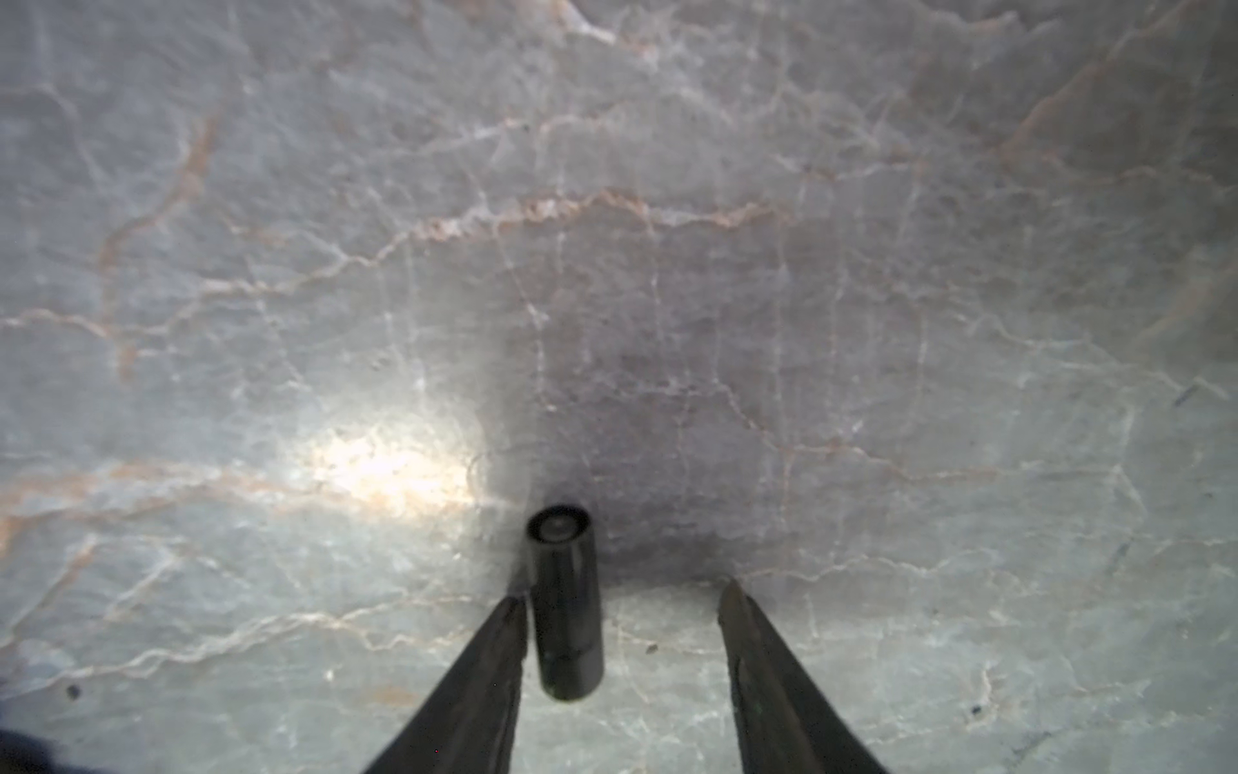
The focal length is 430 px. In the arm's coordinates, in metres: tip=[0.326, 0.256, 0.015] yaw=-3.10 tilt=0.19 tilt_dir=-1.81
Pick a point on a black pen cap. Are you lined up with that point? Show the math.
Black pen cap: pixel (563, 604)
Where the gripper would land: (621, 610)
Error right in the image ≈ -0.013 m
Error up in the image ≈ 0.009 m
Image right, in the arm's axes = (cos(yaw), sin(yaw)) = (cos(-3.10), sin(-3.10)) = (-0.999, -0.042)
Image up, in the arm's axes = (-sin(yaw), cos(yaw)) = (0.042, -0.999)
Move = error right × image right + error up × image up = -0.013 × (-0.999, -0.042) + 0.009 × (0.042, -0.999) = (0.013, -0.008) m
Goal = tip + move = (0.326, 0.256) + (0.013, -0.008) = (0.339, 0.248) m
Distance to move = √(0.013² + (-0.008)²) = 0.015 m
Lined up (within 0.02 m)? 0.015 < 0.02, so yes
